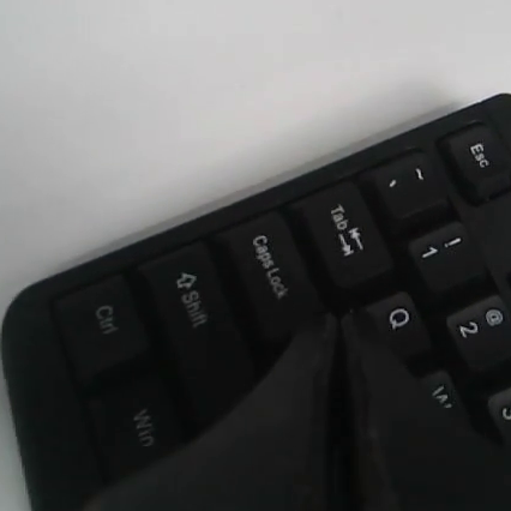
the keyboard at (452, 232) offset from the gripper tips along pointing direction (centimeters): 2.6
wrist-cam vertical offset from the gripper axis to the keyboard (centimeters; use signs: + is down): -2.3
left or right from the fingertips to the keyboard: right
